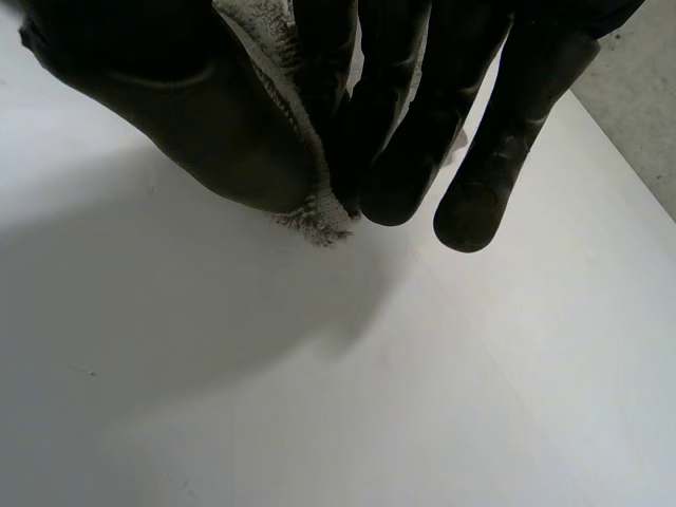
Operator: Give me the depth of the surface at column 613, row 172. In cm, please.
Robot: about 50.0 cm
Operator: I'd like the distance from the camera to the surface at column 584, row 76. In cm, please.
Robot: about 58.1 cm
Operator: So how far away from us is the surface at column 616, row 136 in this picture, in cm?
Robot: about 58.0 cm
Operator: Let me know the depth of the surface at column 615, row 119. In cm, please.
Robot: about 57.5 cm
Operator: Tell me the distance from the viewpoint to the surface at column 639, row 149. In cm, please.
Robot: about 56.9 cm
